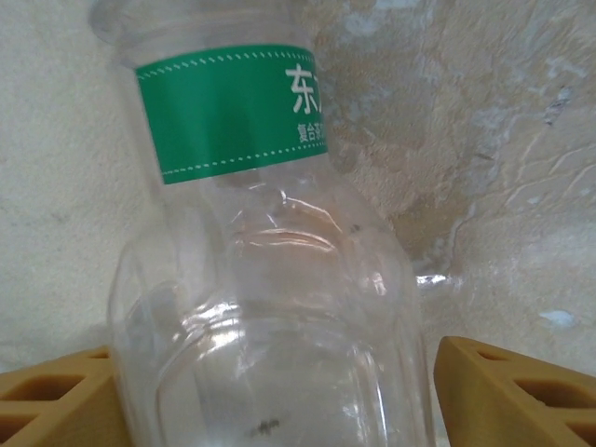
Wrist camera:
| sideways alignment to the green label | left: 0.013 m |
